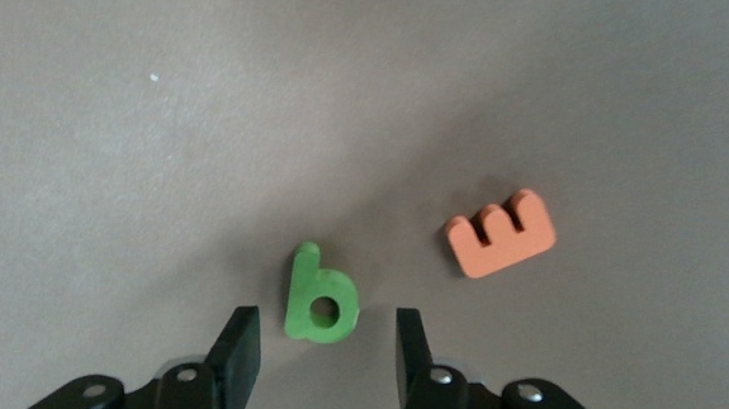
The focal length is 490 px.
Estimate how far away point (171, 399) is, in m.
0.106
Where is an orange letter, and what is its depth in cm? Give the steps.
Pixel: (500, 232)
Opposite edges: (453, 253), (548, 214)
Span in the image = √((548 - 453)² + (253 - 214)²) = 103 px
Real span ≈ 3.3 cm
Depth = focal length · real span / span in the image = 490 · 3.3 / 103 = 15.7 cm
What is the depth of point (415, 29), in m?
0.152
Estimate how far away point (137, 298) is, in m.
0.171
